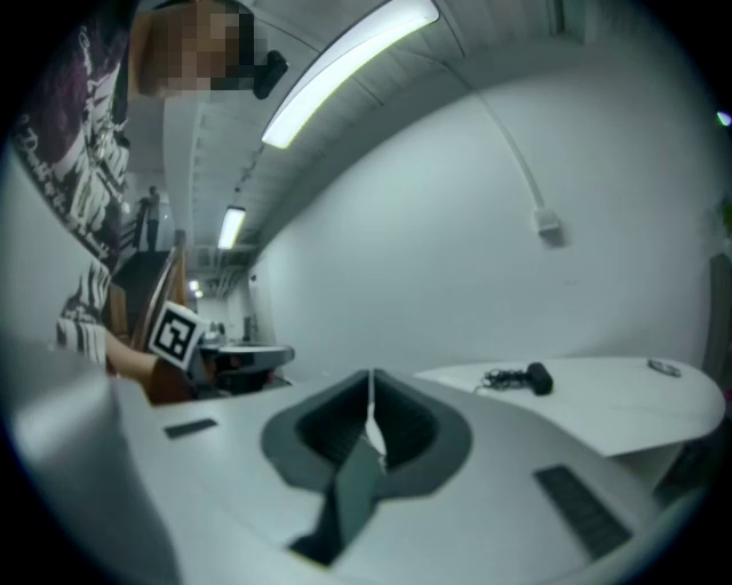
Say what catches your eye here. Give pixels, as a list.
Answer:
- table [641,402]
- hair dryer [534,378]

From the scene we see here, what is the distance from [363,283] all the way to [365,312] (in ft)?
0.637

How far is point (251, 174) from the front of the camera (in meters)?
1.371

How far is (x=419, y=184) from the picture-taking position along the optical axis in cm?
85.2

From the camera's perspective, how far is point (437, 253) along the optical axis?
82.6 cm

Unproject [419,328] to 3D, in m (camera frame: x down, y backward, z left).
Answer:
(0.219, -0.915, -0.272)

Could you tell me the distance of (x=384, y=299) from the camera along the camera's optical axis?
1051 millimetres

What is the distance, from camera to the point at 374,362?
1.134 metres

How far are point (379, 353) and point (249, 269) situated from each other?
10.832 feet

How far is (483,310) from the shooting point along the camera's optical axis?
27.61 inches

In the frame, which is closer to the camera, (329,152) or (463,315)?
(463,315)

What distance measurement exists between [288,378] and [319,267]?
1.784 meters

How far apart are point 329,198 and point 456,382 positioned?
60.01 inches

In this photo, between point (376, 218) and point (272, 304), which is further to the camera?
point (272, 304)

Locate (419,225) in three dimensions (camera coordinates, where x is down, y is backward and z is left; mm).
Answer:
(-340, -876, -266)

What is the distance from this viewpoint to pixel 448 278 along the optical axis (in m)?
0.797

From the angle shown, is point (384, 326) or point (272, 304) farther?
point (272, 304)

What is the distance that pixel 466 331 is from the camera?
0.755 m
